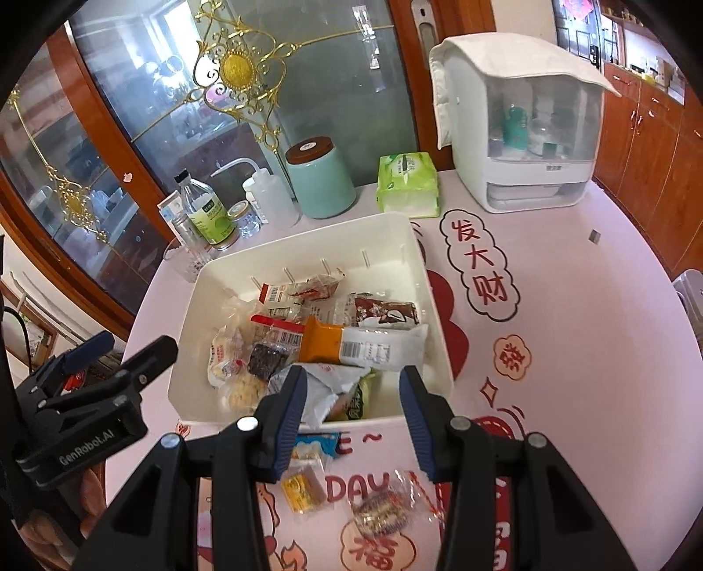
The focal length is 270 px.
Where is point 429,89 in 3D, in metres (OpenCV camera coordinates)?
(0.143, -0.397, 0.369)

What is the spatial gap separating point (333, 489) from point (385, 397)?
0.12 m

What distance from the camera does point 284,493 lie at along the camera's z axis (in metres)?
0.25

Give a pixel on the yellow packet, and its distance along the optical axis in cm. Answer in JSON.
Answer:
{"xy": [301, 486], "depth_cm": 23.3}

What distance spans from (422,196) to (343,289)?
0.20 meters

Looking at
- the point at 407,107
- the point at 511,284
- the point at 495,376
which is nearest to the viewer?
the point at 495,376

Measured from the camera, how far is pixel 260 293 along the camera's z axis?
0.40 metres

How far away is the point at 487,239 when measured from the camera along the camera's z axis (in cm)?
37.2

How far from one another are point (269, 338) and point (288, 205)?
28.6cm

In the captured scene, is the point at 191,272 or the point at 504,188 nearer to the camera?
the point at 504,188

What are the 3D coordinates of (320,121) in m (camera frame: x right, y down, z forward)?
(-0.063, -0.357, 0.441)

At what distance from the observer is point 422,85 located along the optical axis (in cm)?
36.5

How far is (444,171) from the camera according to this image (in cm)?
49.7

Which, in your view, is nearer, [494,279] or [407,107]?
[494,279]

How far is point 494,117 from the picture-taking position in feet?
0.91

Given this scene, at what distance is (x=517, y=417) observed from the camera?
0.23 metres

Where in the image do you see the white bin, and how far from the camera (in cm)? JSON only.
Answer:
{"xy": [430, 308], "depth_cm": 24.7}

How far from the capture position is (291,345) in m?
0.30

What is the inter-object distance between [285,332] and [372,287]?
136 mm
